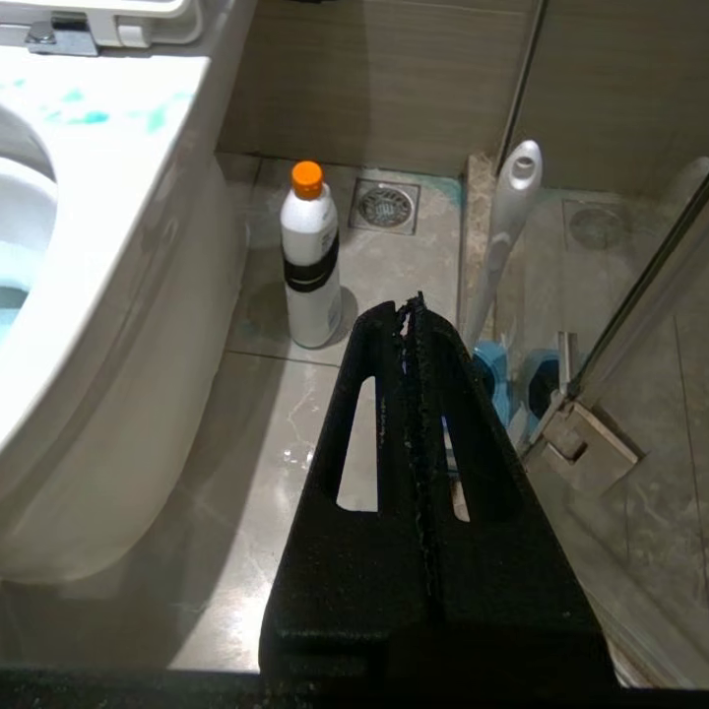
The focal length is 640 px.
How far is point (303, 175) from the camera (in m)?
0.640
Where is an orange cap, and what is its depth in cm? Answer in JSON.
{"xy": [308, 173], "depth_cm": 64.0}
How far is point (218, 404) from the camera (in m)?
0.813
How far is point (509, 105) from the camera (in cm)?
88.1
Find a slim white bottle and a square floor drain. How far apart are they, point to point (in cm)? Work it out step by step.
Slim white bottle: at (308, 213), depth ≈ 65.7 cm
Square floor drain: at (382, 208), depth ≈ 99.0 cm
Gap in the image plane ≈ 12.6 cm
Depth gap = 99.0 - 65.7 = 33.3 cm
Total distance = √(gap in the image plane² + depth gap²) = √(12.6² + 33.3²) = 35.6 cm
